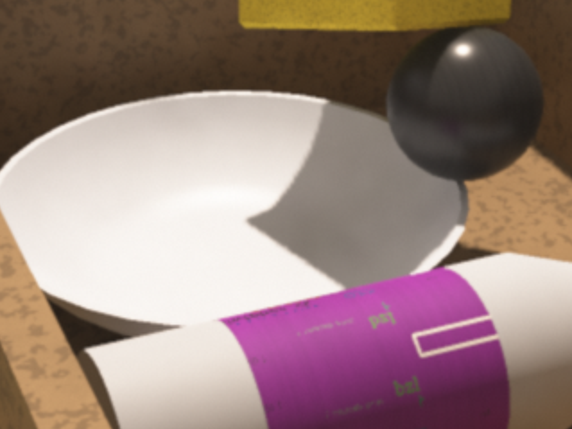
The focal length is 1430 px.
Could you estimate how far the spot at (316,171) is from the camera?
23.1 inches
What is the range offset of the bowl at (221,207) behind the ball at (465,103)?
3.4 inches
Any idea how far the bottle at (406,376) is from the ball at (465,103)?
5.1 inches
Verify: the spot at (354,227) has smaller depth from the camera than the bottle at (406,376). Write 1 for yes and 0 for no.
0
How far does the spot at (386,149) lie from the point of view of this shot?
22.6 inches
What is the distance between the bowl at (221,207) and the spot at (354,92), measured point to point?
4.5 inches
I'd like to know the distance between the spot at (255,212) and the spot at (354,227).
1.7 inches
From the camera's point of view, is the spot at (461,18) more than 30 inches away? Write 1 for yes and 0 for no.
0
